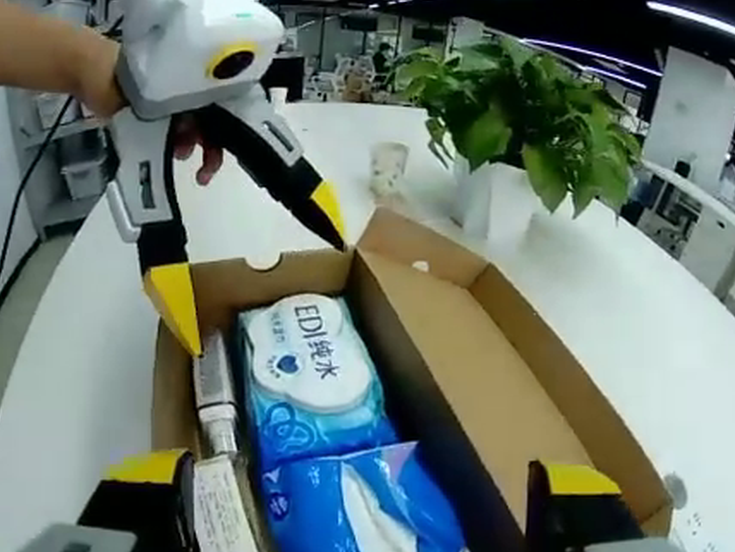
Depth estimate for the potted green plant at (524,112), please. Tell me briefly. Answer: Somewhere near 0.399 metres.
Depth to the EDI pack at (309,370), please. Answer in a sentence. Answer: It's about 0.219 metres away.
Which sits in front relative to the camera, the paper cup at (388,165) or the dark blue pack at (370,551)? Tell me briefly. Answer: Going with the dark blue pack.
Pixel (553,308) further away than pixel (76,353)? Answer: yes
If I'm looking through this camera, how far away is pixel (205,313)? Answer in a sentence. Answer: The camera is 0.276 metres from pixel (205,313).
depth from camera for pixel (552,306)
Answer in a sentence. Answer: I'd say 0.415 metres.
What is the true 3D distance from the potted green plant at (524,112) to the dark blue pack at (370,551)? Tell me briefly. Answer: Approximately 0.474 metres.
